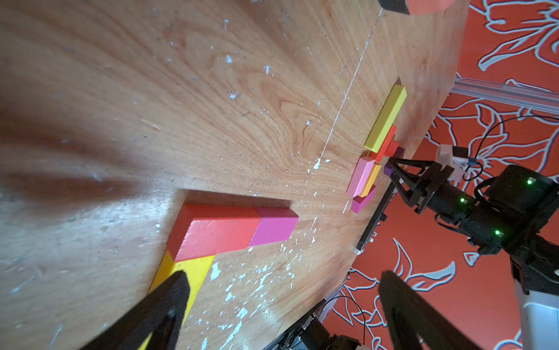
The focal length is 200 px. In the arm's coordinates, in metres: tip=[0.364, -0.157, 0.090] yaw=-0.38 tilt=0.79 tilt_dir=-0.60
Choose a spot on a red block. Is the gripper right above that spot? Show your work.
Red block: pixel (212, 230)
Going straight down, the gripper lands at: (219, 211)
Error right in the image ≈ -0.008 m
Error up in the image ≈ -0.009 m
Image right, in the arm's axes = (cos(yaw), sin(yaw)) = (cos(-0.38), sin(-0.38)) = (0.929, -0.371)
Image up, in the arm's axes = (-sin(yaw), cos(yaw)) = (0.371, 0.929)
Move = error right × image right + error up × image up = -0.008 × (0.929, -0.371) + (-0.009) × (0.371, 0.929) = (-0.011, -0.005) m
Target = tip + move = (0.364, -0.157) + (-0.011, -0.005) = (0.353, -0.162) m
Length of the move = √((-0.011)² + (-0.005)²) = 0.012 m
Lined up (within 0.02 m)? 0.012 < 0.02, so yes
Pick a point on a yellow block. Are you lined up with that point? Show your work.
Yellow block: pixel (396, 96)
Going straight down, the gripper lands at: (219, 211)
Error right in the image ≈ 0.270 m
Error up in the image ≈ 0.013 m
Image right, in the arm's axes = (cos(yaw), sin(yaw)) = (cos(-0.38), sin(-0.38)) = (0.929, -0.371)
Image up, in the arm's axes = (-sin(yaw), cos(yaw)) = (0.371, 0.929)
Move = error right × image right + error up × image up = 0.270 × (0.929, -0.371) + 0.013 × (0.371, 0.929) = (0.256, -0.088) m
Target = tip + move = (0.364, -0.157) + (0.256, -0.088) = (0.620, -0.245) m
Length of the move = √(0.256² + (-0.088)²) = 0.271 m
Lined up (within 0.02 m)? 0.271 ≥ 0.02, so no
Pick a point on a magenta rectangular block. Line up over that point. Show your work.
Magenta rectangular block: pixel (365, 162)
Going straight down, the gripper lands at: (219, 211)
Error right in the image ≈ 0.225 m
Error up in the image ≈ -0.068 m, after correcting for the viewing angle (in raw pixels, the point is above the landing spot)
Image right, in the arm's axes = (cos(yaw), sin(yaw)) = (cos(-0.38), sin(-0.38)) = (0.929, -0.371)
Image up, in the arm's axes = (-sin(yaw), cos(yaw)) = (0.371, 0.929)
Move = error right × image right + error up × image up = 0.225 × (0.929, -0.371) + (-0.068) × (0.371, 0.929) = (0.184, -0.147) m
Target = tip + move = (0.364, -0.157) + (0.184, -0.147) = (0.548, -0.304) m
Length of the move = √(0.184² + (-0.147)²) = 0.236 m
Lined up before the move (within 0.02 m)? 0.236 ≥ 0.02, so no
